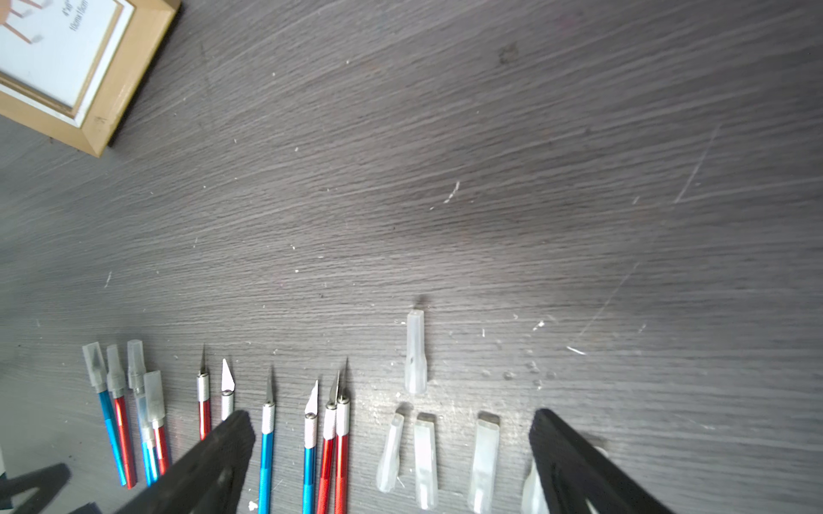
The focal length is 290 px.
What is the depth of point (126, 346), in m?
0.293
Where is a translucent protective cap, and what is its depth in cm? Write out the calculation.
Pixel: (416, 341)
Edges: (416, 309), (416, 393)
Apparent span = 393 - 309 = 84 px
Actual span ≈ 4.3 cm
Depth = focal length · actual span / apparent span = 290 · 4.3 / 84 = 14.8 cm
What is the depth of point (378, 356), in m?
0.176
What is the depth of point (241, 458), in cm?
7.5
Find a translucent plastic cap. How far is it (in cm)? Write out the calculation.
Pixel: (92, 354)
Edges: (90, 344), (102, 391)
Apparent span = √((102 - 90)² + (391 - 344)²) = 49 px
Actual span ≈ 4.8 cm
Depth = focal length · actual span / apparent span = 290 · 4.8 / 49 = 28.4 cm
